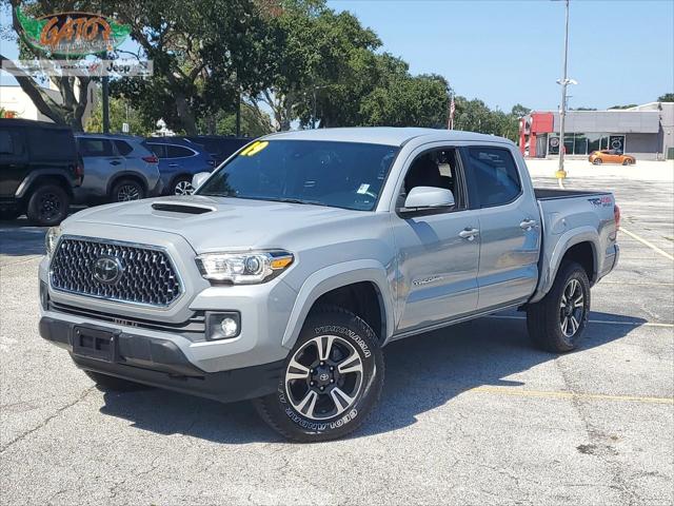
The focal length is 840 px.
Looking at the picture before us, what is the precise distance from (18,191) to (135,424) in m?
11.2

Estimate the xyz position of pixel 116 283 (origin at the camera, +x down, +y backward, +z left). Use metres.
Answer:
(0.17, -4.61, 1.22)

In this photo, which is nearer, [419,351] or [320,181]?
[320,181]

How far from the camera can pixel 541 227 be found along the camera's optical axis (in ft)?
22.7

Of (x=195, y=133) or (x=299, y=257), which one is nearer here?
(x=299, y=257)

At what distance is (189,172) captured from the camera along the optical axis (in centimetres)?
2100

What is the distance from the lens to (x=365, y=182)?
220 inches

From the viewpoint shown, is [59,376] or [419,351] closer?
[59,376]

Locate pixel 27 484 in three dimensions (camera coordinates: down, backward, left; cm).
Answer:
(118, -427, 158)

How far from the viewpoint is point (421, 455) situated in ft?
15.7

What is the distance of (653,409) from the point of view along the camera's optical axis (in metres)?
5.86

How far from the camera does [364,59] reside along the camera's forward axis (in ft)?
180

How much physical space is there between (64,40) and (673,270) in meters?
19.9

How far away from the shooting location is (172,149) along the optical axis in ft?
69.0

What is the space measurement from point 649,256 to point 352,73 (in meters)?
36.2

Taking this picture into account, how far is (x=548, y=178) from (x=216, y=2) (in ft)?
76.7

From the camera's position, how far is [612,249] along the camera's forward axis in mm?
8094

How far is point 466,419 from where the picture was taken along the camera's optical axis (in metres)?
5.48

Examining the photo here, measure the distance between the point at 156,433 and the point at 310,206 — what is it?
67.1 inches

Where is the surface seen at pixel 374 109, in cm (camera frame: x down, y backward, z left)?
(-1158, -6738, -301)

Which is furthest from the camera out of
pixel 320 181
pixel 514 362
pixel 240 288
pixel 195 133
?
pixel 195 133

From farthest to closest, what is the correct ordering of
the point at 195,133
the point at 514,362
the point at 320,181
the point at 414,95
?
1. the point at 414,95
2. the point at 195,133
3. the point at 514,362
4. the point at 320,181

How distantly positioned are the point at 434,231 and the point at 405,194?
32 centimetres
